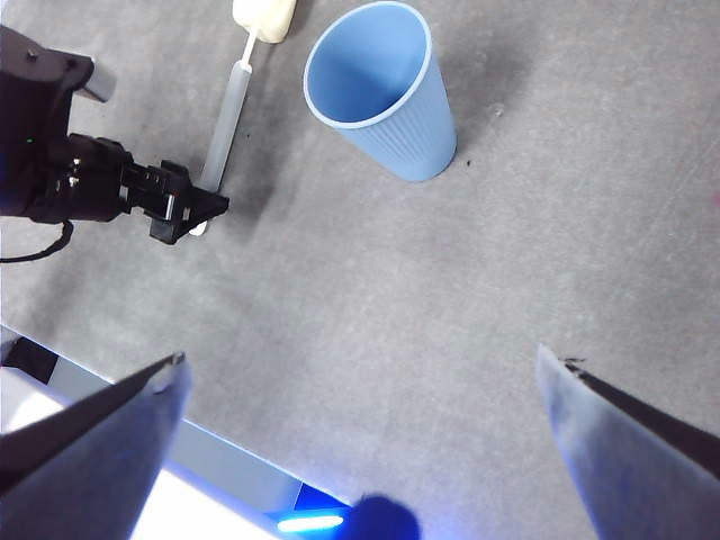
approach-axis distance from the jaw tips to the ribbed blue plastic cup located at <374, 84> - 27.0 centimeters
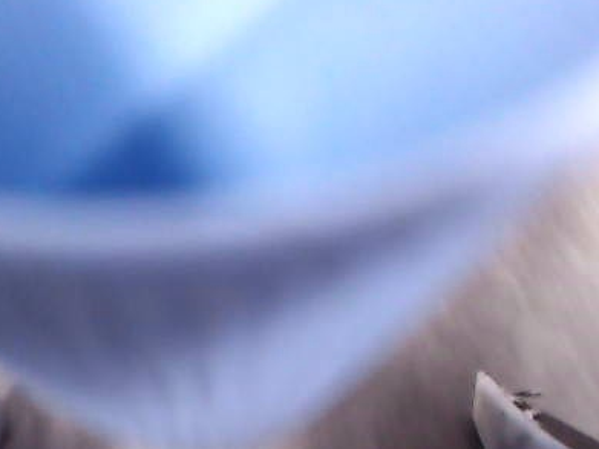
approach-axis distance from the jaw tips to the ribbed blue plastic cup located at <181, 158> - 3.1 centimeters
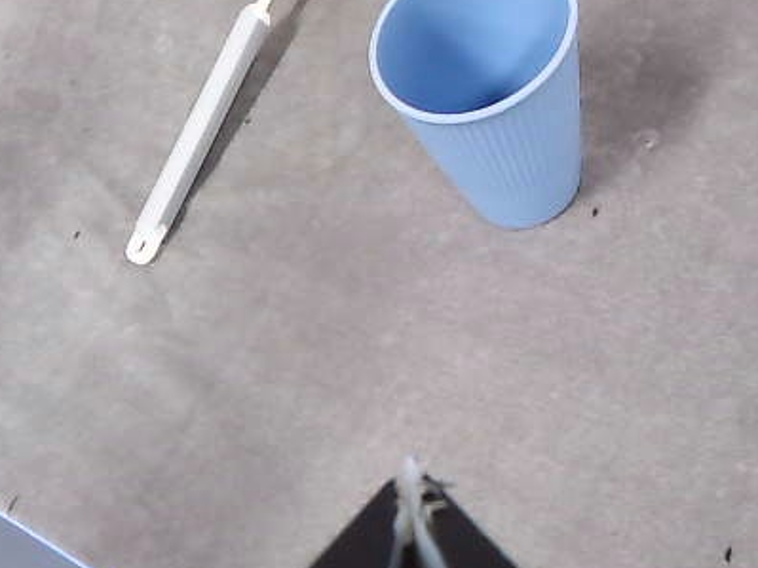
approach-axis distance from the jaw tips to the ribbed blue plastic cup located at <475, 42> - 28.8 centimeters
